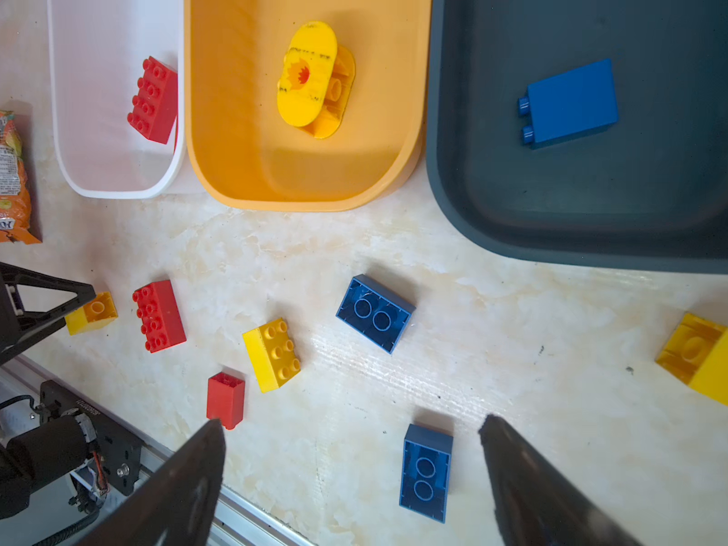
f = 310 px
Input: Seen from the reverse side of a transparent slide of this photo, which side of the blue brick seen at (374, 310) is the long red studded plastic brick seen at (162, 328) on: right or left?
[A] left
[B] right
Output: [B]
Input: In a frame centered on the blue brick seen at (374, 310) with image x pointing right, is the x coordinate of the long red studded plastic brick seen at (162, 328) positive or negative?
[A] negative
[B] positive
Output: [A]
